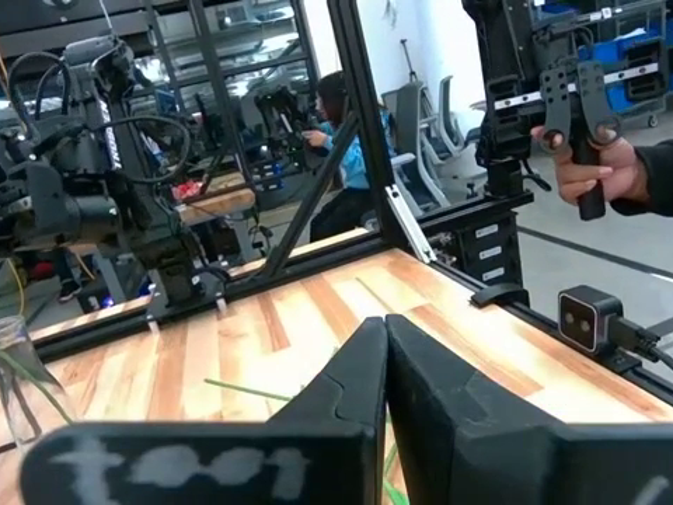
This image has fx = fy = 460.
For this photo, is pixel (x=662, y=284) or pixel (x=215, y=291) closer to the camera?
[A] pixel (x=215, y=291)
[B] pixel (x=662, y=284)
A
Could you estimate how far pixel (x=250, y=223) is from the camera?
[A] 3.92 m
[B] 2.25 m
B
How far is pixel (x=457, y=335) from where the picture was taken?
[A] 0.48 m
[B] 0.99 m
A
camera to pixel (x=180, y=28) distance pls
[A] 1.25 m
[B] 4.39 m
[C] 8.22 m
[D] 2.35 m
B
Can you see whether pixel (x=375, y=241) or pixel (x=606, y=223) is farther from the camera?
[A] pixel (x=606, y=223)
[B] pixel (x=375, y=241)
A
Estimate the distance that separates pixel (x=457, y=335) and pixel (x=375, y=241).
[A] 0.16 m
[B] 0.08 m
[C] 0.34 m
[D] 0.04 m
C
